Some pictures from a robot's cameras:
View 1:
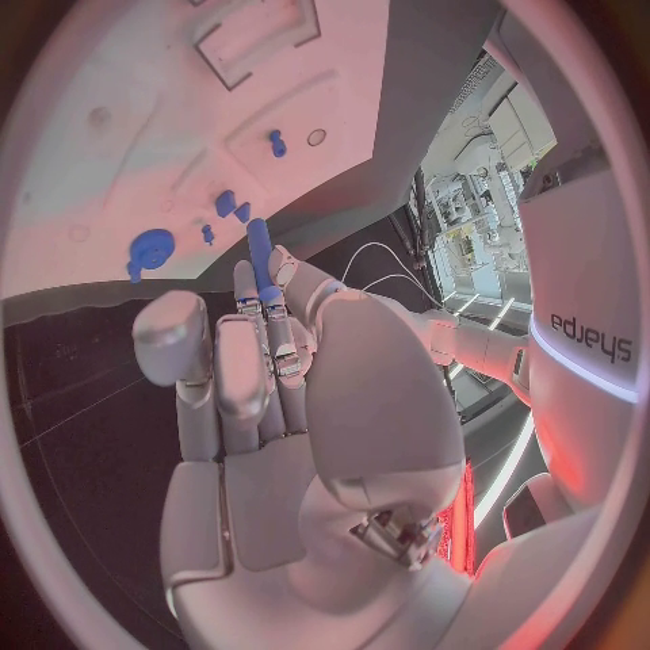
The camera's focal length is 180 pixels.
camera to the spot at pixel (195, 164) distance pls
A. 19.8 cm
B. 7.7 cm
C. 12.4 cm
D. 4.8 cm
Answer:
C
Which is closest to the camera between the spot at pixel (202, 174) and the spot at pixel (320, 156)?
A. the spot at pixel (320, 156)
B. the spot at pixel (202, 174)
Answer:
B
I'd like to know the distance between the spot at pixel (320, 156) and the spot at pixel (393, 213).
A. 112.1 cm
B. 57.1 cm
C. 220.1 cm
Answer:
B
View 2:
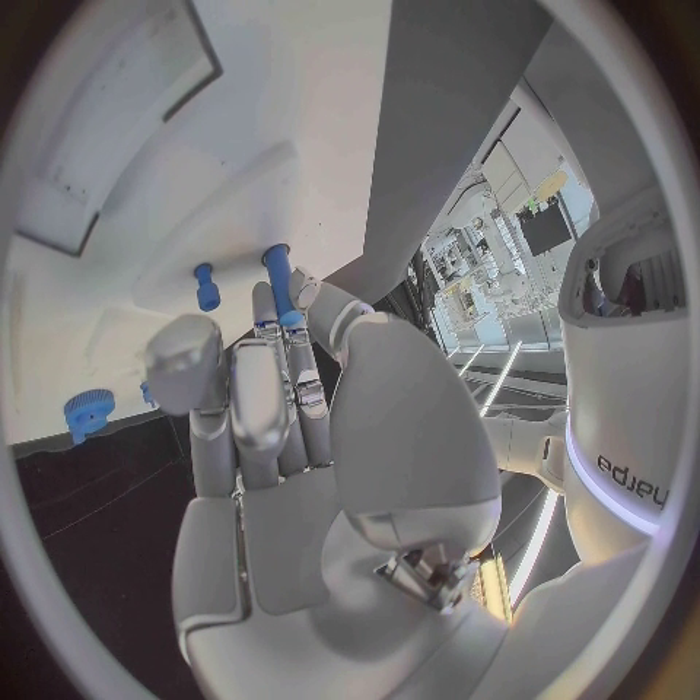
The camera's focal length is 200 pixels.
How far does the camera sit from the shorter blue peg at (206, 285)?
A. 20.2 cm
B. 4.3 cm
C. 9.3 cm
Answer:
C
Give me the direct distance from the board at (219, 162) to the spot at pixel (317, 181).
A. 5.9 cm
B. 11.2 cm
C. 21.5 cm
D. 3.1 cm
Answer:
A
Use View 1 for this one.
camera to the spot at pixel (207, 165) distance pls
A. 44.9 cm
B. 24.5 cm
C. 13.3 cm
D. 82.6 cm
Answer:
C
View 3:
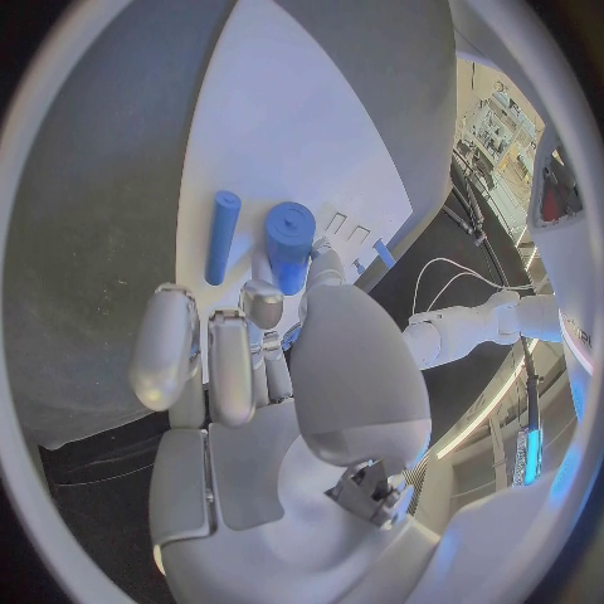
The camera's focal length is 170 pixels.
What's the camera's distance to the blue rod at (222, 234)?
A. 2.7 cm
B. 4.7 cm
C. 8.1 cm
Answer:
C
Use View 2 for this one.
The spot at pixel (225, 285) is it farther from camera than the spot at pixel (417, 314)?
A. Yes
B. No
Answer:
B
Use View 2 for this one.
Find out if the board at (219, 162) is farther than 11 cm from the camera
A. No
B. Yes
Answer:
A
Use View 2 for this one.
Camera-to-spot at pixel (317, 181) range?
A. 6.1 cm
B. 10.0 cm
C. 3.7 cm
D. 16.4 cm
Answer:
B
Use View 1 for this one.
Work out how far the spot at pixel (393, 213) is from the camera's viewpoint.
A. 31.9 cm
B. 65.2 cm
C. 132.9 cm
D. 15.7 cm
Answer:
B
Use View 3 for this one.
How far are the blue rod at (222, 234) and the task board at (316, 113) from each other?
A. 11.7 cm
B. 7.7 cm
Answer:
B
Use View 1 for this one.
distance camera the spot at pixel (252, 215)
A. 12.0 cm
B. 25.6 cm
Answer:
B
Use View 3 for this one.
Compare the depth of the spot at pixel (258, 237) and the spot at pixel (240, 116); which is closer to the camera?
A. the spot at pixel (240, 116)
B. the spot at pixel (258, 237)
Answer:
A
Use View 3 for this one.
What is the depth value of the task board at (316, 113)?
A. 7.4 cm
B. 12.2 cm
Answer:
A
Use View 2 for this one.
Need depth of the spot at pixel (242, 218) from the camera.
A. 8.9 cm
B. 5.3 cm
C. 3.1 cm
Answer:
A
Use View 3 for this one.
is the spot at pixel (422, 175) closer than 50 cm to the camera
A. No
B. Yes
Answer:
B
